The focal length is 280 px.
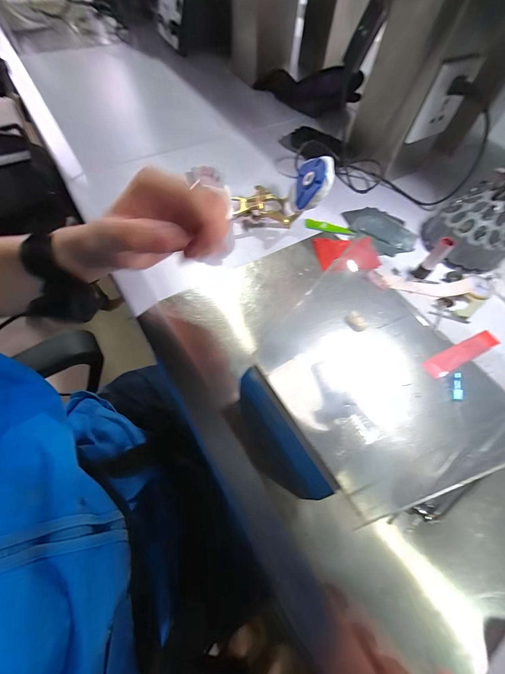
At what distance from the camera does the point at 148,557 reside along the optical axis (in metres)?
0.320

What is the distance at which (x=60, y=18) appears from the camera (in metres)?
0.717

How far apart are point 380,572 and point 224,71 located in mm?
986

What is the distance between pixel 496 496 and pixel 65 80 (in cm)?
114.9

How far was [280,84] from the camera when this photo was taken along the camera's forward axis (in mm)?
609

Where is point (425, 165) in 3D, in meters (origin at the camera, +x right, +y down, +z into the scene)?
(0.346, -0.342, 0.552)

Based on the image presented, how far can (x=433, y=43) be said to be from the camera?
385mm

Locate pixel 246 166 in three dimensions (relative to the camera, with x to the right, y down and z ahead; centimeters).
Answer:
(-1.3, -38.1, 61.6)

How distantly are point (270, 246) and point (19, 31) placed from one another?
908 mm

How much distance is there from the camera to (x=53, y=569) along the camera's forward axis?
0.715 feet

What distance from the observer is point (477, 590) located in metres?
0.210

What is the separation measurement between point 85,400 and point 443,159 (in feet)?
2.598

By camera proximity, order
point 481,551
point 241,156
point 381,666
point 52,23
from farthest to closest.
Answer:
point 52,23
point 241,156
point 481,551
point 381,666

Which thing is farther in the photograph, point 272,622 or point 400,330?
point 272,622

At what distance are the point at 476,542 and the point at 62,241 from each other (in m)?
0.439

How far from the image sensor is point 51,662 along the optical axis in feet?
0.666

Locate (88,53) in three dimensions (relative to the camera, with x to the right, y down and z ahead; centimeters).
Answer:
(-36.8, -63.7, 62.2)

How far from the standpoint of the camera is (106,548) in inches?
9.68

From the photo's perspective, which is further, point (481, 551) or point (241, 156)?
point (241, 156)

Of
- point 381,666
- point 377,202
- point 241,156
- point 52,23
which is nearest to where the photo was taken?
point 381,666

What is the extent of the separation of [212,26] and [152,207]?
24.49 inches

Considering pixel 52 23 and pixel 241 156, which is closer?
pixel 241 156

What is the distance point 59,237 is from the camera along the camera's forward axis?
255 mm
